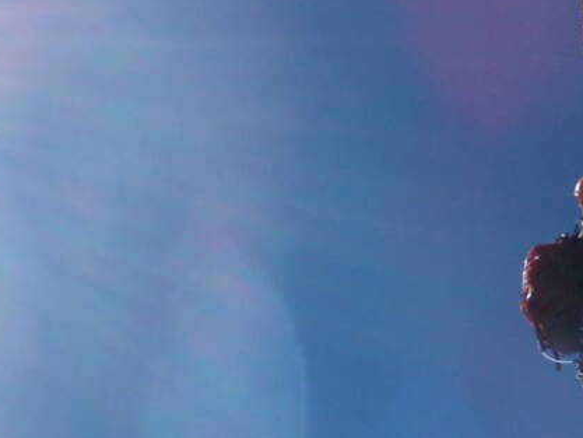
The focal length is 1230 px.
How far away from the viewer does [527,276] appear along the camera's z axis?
40.6 feet

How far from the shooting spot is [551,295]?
40.0 ft

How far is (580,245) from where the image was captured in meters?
11.8

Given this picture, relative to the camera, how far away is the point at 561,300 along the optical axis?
12.2 metres

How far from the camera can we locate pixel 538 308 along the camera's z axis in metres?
12.3

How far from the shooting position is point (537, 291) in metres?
12.2
